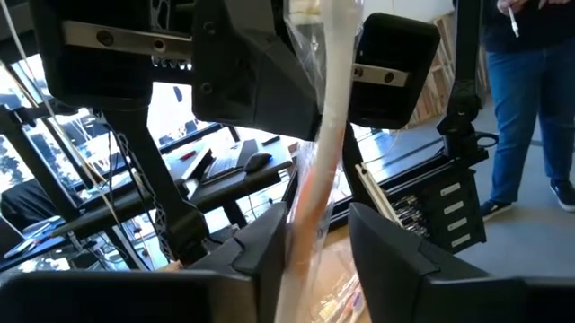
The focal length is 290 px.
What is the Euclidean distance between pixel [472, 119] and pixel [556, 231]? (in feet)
About 4.1 ft.
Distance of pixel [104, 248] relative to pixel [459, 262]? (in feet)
About 11.0 ft.
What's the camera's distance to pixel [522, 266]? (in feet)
About 4.2 ft.
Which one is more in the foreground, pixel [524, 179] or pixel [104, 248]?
Pixel [524, 179].
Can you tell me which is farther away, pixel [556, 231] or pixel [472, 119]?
Pixel [556, 231].
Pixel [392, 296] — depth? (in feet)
About 0.2 ft.
